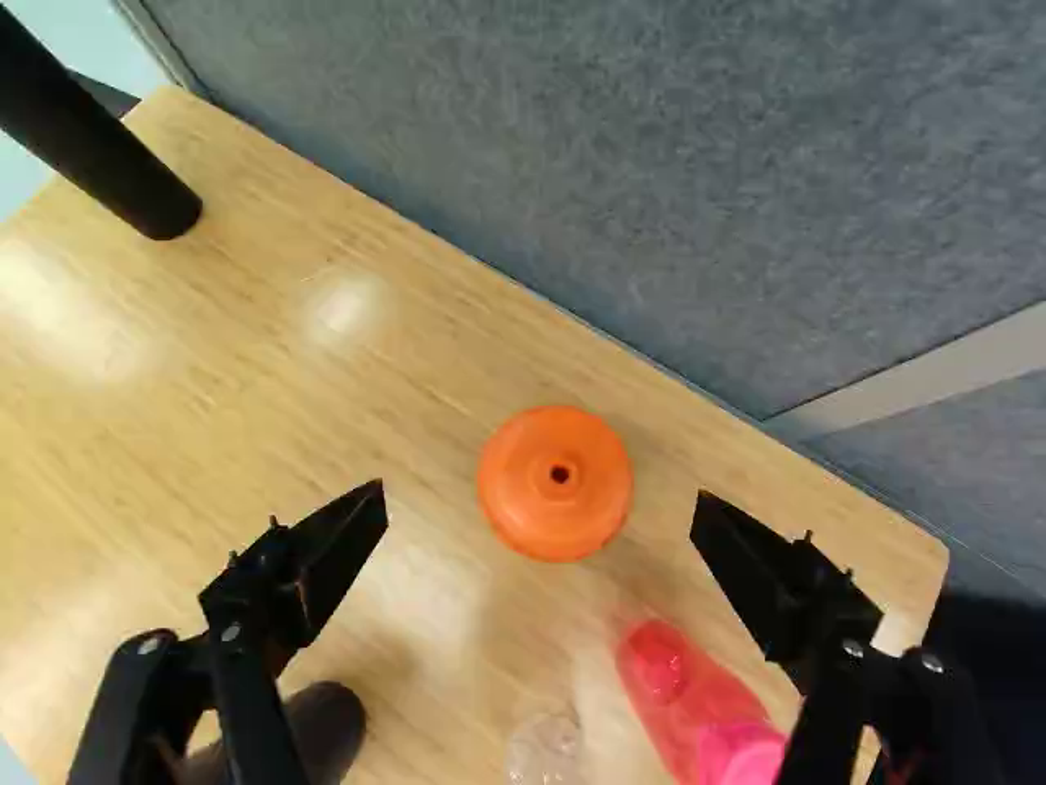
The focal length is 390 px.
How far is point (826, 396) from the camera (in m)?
0.33
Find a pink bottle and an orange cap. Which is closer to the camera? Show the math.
Pink bottle: pixel (710, 728), depth ≈ 18.9 cm
Orange cap: pixel (553, 465), depth ≈ 15.8 cm
Compare the depths: 15.8 < 18.9
Closer: orange cap
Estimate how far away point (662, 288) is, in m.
0.34
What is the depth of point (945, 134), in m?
0.16
